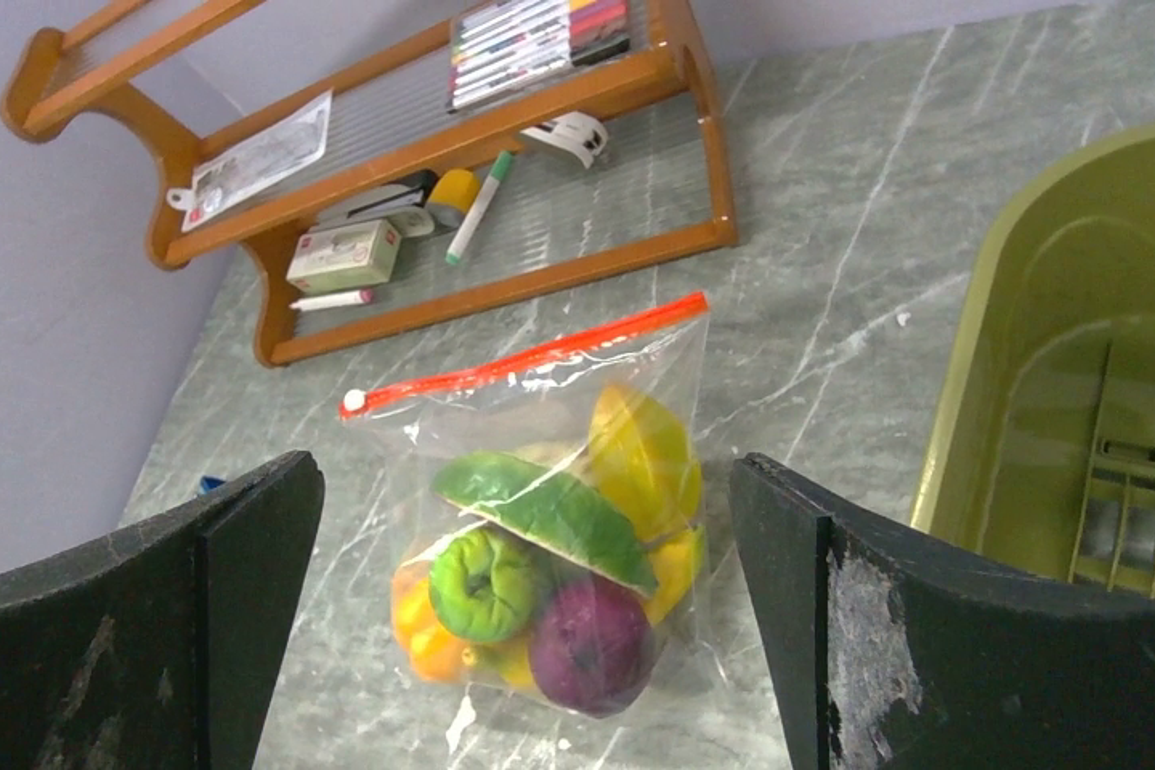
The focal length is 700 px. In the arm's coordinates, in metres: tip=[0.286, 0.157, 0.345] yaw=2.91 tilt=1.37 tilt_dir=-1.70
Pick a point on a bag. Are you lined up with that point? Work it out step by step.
Bag: at (544, 466)
Going straight down, the gripper lands at: (796, 644)
Error right in the picture ≈ -0.105 m
Error up in the picture ≈ 0.089 m
Picture right, in the arm's axes = (cos(yaw), sin(yaw)) = (cos(2.91), sin(2.91)) = (-0.973, 0.230)
Picture up, in the arm's axes = (-sin(yaw), cos(yaw)) = (-0.230, -0.973)
Move = error right × picture right + error up × picture up = -0.105 × (-0.973, 0.230) + 0.089 × (-0.230, -0.973) = (0.082, -0.111) m
Goal = tip + move = (0.286, 0.157) + (0.082, -0.111) = (0.368, 0.046) m
Length of the move = √(0.082² + (-0.111)²) = 0.138 m
Lined up (within 0.02 m)? 0.138 ≥ 0.02, so no
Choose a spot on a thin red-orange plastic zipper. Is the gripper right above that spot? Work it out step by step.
Thin red-orange plastic zipper: at (671, 313)
Going straight down, the gripper lands at: (796, 644)
Error right in the picture ≈ -0.023 m
Error up in the picture ≈ 0.165 m
Picture right, in the arm's axes = (cos(yaw), sin(yaw)) = (cos(2.91), sin(2.91)) = (-0.973, 0.230)
Picture up, in the arm's axes = (-sin(yaw), cos(yaw)) = (-0.230, -0.973)
Move = error right × picture right + error up × picture up = -0.023 × (-0.973, 0.230) + 0.165 × (-0.230, -0.973) = (-0.016, -0.166) m
Goal = tip + move = (0.286, 0.157) + (-0.016, -0.166) = (0.270, -0.009) m
Length of the move = √((-0.016)² + (-0.166)²) = 0.167 m
Lined up (within 0.02 m)? 0.167 ≥ 0.02, so no
